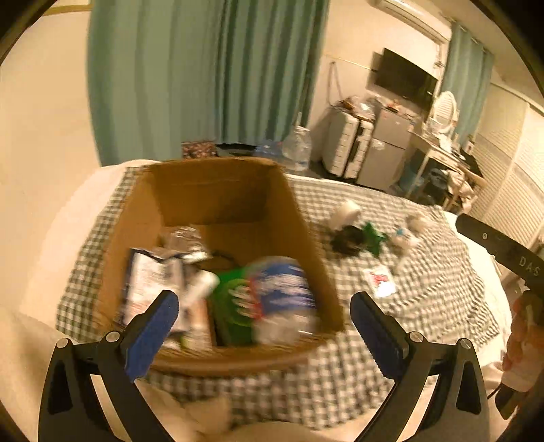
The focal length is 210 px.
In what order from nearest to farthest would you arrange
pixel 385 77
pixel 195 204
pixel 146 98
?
pixel 195 204 < pixel 146 98 < pixel 385 77

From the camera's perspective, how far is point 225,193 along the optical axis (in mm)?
334

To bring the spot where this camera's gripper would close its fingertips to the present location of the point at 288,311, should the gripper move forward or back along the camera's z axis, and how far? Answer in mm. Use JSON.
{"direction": "forward", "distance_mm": 41}

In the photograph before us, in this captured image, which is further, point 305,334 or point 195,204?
point 195,204

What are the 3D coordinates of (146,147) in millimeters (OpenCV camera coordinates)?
(-511, -366, 750)

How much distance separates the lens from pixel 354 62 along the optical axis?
4.080 ft

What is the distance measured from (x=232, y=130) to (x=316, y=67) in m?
0.987

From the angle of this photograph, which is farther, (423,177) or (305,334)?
(423,177)

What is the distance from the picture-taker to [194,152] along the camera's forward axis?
1385 mm

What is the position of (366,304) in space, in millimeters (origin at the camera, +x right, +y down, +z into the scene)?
(49, 35, 87)

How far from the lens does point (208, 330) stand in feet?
0.657

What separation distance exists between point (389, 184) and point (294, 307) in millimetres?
1997

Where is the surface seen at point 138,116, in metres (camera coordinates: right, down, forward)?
(-0.500, -0.459, 0.624)

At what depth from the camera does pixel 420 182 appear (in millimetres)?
1536

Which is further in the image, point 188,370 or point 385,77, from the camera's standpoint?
point 385,77

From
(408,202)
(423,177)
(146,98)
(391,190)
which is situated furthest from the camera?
(391,190)

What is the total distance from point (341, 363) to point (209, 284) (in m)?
0.215

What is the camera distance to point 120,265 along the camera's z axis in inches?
7.32

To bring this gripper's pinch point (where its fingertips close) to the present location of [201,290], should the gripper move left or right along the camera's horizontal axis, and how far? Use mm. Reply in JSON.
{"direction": "left", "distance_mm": 65}

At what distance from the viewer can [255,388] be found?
0.690 feet

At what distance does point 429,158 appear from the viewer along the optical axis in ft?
4.485

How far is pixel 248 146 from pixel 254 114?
1.139ft

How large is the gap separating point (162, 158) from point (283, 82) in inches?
50.77

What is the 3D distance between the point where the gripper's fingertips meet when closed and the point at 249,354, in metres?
0.060

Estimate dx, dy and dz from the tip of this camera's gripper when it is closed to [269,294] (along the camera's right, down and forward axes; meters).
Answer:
(0.005, 0.022, 0.052)

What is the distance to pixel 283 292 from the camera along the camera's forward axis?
181 mm

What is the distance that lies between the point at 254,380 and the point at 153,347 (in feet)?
0.678
